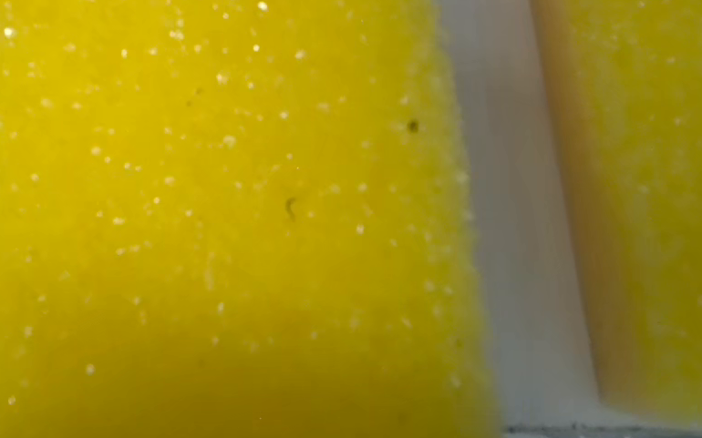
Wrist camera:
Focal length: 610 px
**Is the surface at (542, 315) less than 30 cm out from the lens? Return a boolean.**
true

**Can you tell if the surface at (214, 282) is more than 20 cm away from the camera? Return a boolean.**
false

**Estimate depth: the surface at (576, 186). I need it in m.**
Its depth is about 0.129 m.

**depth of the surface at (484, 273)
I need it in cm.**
Depth: 13.5 cm.

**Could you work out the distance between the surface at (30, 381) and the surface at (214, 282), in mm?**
roughly 26 mm

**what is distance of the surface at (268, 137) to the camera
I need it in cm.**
Approximately 7.5 cm.

